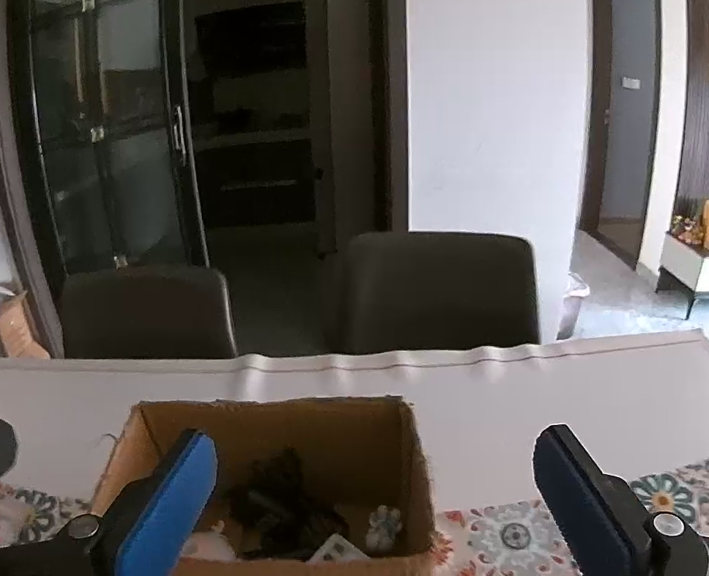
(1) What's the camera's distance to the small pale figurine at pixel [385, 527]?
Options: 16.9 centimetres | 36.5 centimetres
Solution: 36.5 centimetres
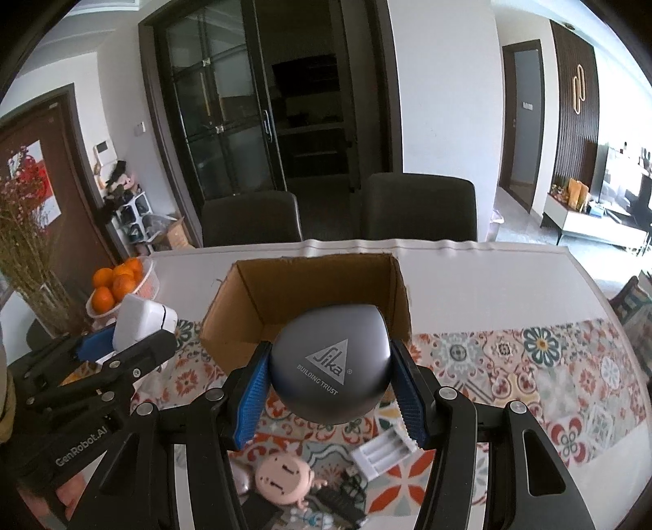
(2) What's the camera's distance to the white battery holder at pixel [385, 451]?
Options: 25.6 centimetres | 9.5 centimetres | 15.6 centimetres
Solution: 25.6 centimetres
